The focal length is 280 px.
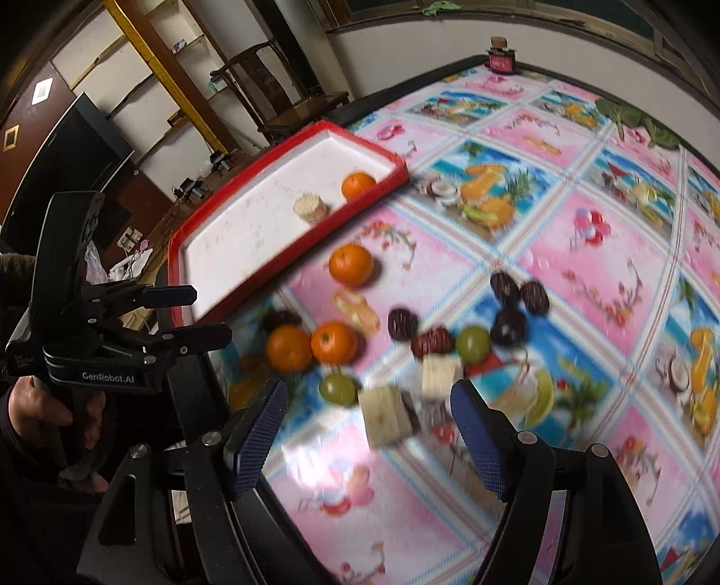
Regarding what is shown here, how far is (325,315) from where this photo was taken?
0.761 feet

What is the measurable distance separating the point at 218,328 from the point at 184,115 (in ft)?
6.733

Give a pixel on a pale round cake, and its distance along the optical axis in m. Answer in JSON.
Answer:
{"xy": [309, 207], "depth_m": 0.267}

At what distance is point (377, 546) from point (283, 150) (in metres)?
0.471

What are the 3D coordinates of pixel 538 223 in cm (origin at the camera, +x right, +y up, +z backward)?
(15.4, 7.7, -20.6)

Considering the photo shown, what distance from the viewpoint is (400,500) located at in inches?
5.92

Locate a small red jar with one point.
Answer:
(501, 59)

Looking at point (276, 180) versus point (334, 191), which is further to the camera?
point (276, 180)

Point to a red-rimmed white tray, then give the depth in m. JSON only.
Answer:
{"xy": [288, 149], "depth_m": 0.353}

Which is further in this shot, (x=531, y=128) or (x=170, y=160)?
(x=170, y=160)

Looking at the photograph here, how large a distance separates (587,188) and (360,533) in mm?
371

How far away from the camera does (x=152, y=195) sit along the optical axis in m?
1.439

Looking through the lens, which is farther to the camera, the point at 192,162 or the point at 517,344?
the point at 192,162

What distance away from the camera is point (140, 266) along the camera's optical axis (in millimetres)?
1369

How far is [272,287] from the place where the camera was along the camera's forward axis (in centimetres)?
26.7

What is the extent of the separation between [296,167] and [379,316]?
271 millimetres

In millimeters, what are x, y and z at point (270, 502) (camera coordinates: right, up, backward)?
(-76, -152, -170)

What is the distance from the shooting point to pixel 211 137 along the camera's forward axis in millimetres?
1444

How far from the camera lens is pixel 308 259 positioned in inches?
10.53

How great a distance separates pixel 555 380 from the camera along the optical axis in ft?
0.502
